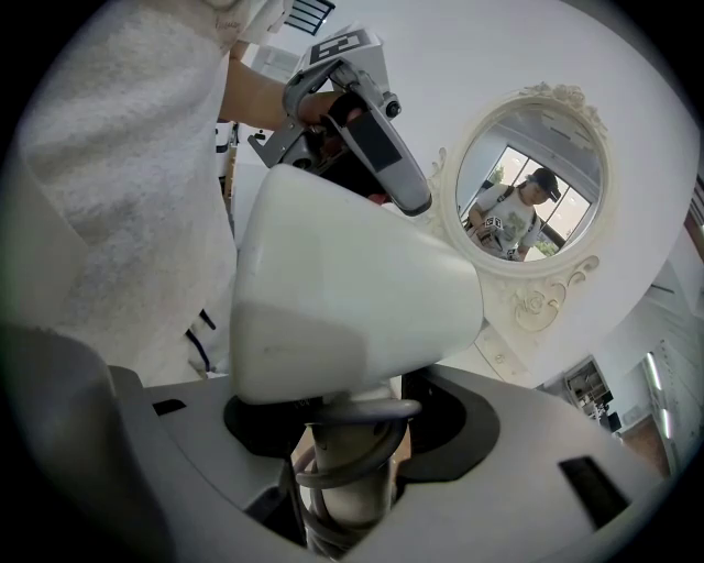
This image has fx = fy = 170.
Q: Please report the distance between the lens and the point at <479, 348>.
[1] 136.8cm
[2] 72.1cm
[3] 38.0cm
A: 3
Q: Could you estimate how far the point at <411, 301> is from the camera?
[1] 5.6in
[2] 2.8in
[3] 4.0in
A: 2
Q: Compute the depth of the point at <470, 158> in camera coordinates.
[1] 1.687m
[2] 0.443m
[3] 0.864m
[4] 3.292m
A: 2
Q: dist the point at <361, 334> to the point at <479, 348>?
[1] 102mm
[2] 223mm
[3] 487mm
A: 3
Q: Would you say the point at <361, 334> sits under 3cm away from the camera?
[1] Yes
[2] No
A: 2
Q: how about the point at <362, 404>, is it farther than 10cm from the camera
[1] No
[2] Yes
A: 1
